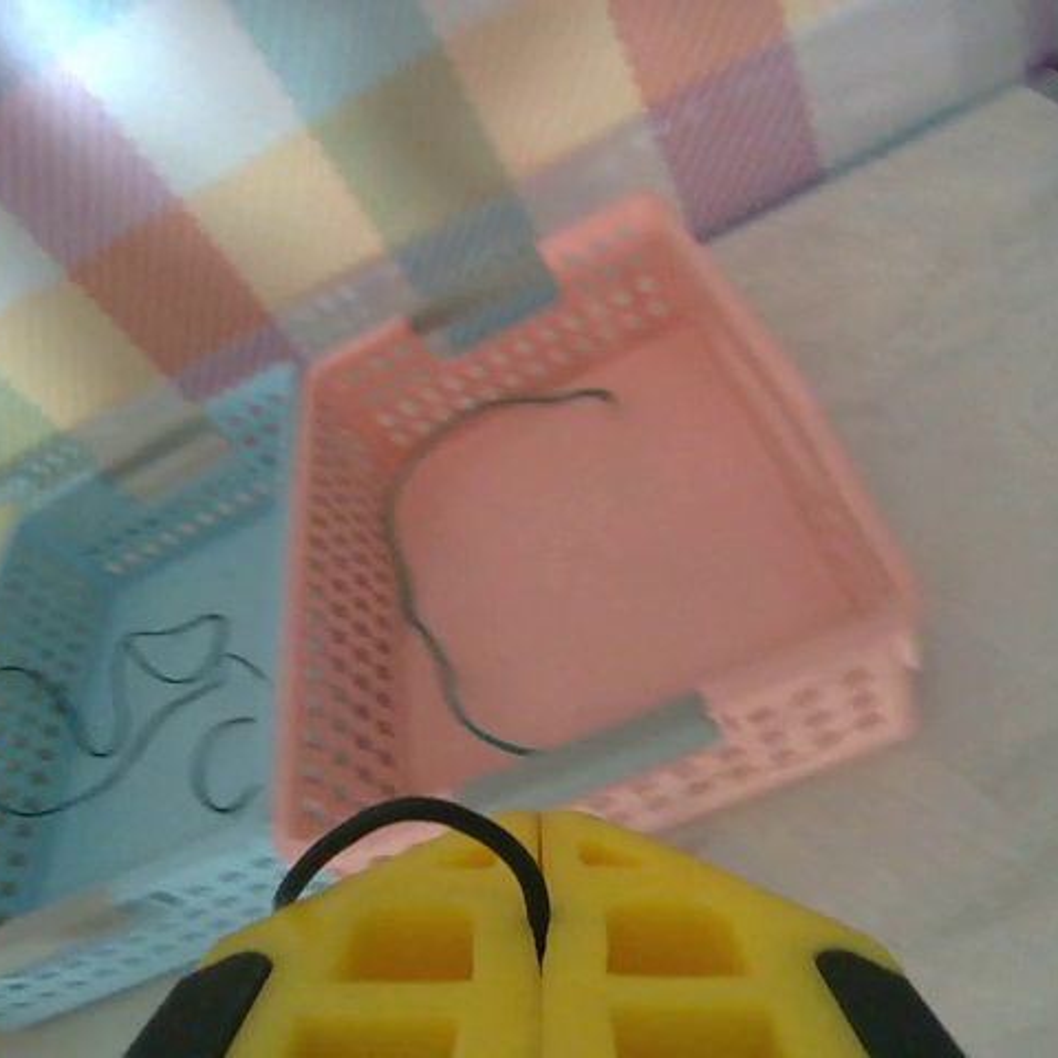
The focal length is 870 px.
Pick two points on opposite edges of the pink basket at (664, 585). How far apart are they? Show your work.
Physical size ≈ 21.2 cm
Edges: (289, 646), (834, 443)
Size in pixels = √((834 - 289)² + (646 - 443)²) = 582 px
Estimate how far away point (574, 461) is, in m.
0.449
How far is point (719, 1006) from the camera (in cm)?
5.8
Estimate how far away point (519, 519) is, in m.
0.441
